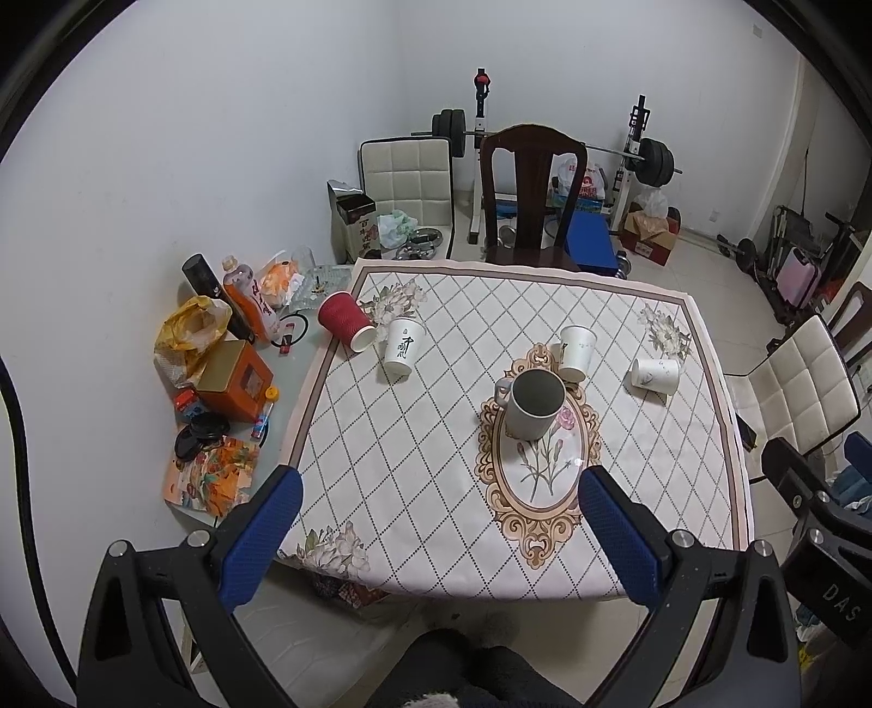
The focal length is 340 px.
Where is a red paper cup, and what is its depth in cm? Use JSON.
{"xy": [346, 324], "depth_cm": 61.5}
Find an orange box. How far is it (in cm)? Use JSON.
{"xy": [234, 379], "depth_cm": 50.7}
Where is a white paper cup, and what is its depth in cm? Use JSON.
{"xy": [655, 374], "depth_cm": 52.4}
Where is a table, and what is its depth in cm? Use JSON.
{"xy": [414, 436], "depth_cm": 54.9}
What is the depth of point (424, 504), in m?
0.48
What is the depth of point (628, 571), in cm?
7.0
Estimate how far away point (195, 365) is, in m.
0.53
